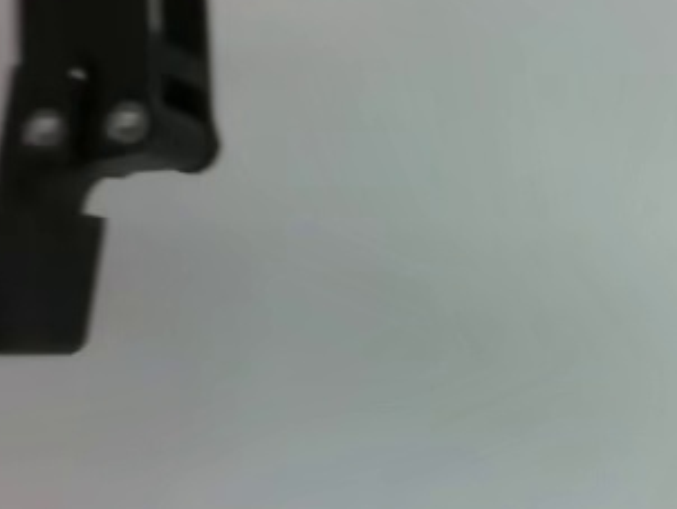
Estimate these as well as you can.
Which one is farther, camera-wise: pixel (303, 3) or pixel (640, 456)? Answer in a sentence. My answer is pixel (303, 3).
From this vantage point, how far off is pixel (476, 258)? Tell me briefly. 0.307 m, roughly.
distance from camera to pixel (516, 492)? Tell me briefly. 0.280 m from the camera.
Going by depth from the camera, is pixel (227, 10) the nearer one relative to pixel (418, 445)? no
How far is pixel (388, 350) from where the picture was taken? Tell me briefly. Looks like 0.295 m.
